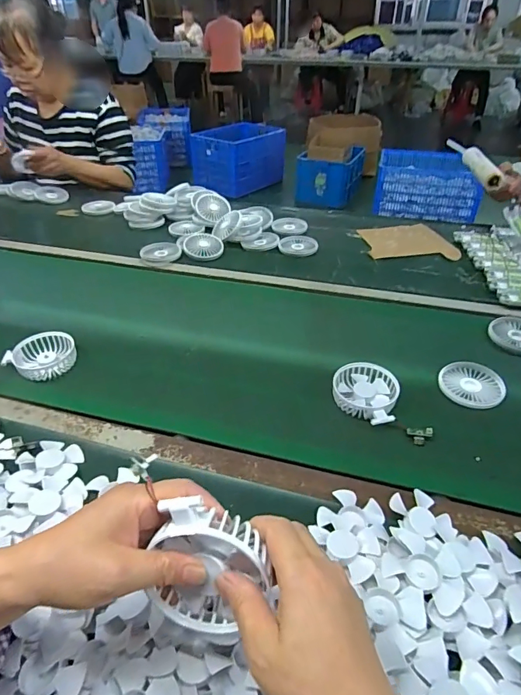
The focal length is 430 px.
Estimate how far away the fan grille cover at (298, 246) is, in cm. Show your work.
Opposite edges: (277, 246), (318, 246)
Actual size: about 9.3 cm
Size in pixels = 318 - 277 = 41 px
Distance from the camera = focal length * actual size / size in pixels = 430 * 9.3 / 41 = 97.5 cm
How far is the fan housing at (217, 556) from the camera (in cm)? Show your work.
Opposite edges: (198, 495), (198, 633)
Actual size: about 9.5 cm
Size in pixels = 633 - 495 = 138 px
Distance from the camera = focal length * actual size / size in pixels = 430 * 9.5 / 138 = 29.6 cm
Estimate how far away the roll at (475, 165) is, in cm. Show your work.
Opposite edges: (450, 138), (495, 191)
Actual size: about 16.7 cm
Size in pixels = sqrt((495 - 450)^2 + (191 - 138)^2) = 70 px
Distance from the camera = focal length * actual size / size in pixels = 430 * 16.7 / 70 = 102.6 cm
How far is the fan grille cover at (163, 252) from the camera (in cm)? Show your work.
Opposite edges: (139, 254), (181, 251)
Actual size: about 9.3 cm
Size in pixels = sqrt((181 - 139)^2 + (254 - 251)^2) = 42 px
Distance from the camera = focal length * actual size / size in pixels = 430 * 9.3 / 42 = 95.2 cm
